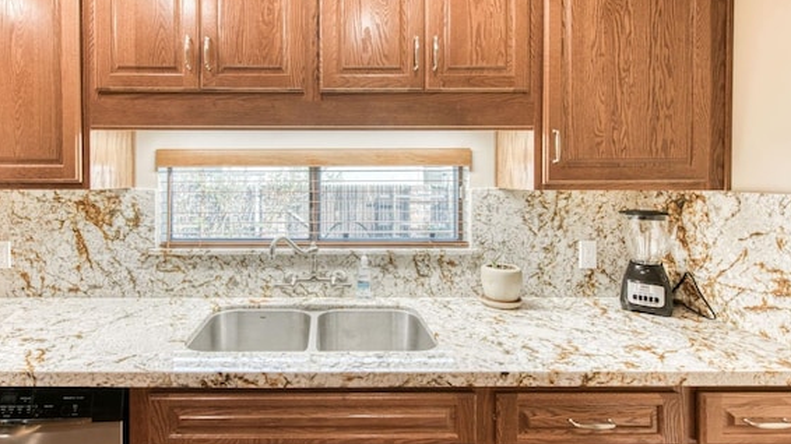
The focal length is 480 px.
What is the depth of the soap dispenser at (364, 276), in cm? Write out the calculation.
Endpoints: (364, 254), (364, 298)
Physical size: about 18.1 cm
Size in pixels = 298 - 254 = 44 px
Depth = focal length * physical size / size in pixels = 480 * 18.1 / 44 = 197.5 cm
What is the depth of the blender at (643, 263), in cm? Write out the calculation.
Endpoints: (647, 209), (647, 314)
Physical size: about 38.6 cm
Size in pixels = 314 - 209 = 105 px
Depth = focal length * physical size / size in pixels = 480 * 38.6 / 105 = 176.5 cm
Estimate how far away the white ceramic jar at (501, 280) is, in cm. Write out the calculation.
Endpoints: (480, 281), (523, 281)
Physical size: about 16.3 cm
Size in pixels = 523 - 480 = 43 px
Depth = focal length * physical size / size in pixels = 480 * 16.3 / 43 = 182.0 cm
